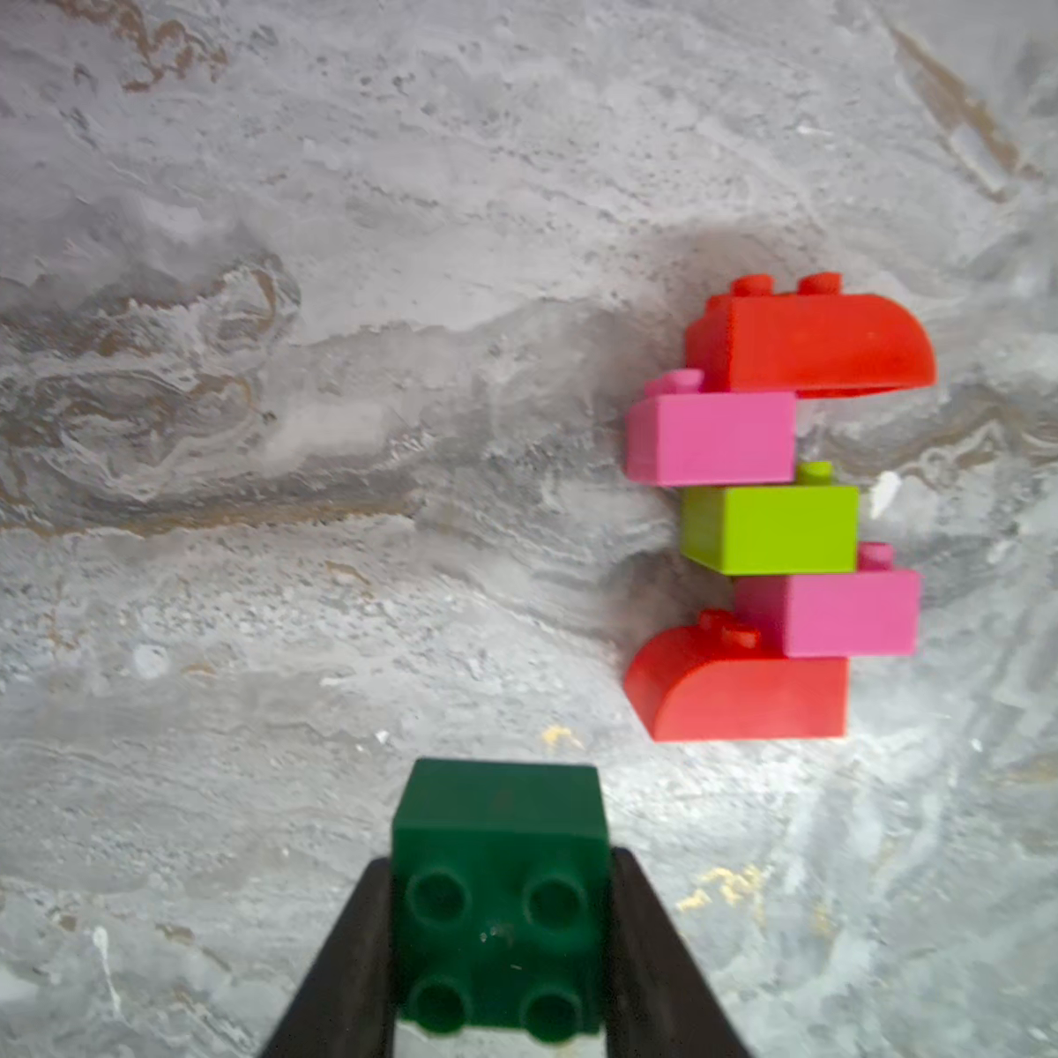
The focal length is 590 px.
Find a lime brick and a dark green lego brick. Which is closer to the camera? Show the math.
Lime brick: at (752, 531), depth ≈ 13.9 cm
Dark green lego brick: at (499, 831), depth ≈ 8.3 cm
Compare the depths: 8.3 < 13.9
Answer: dark green lego brick
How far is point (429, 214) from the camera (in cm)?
15.7
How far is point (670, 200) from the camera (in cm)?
15.8
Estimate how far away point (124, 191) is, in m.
0.155
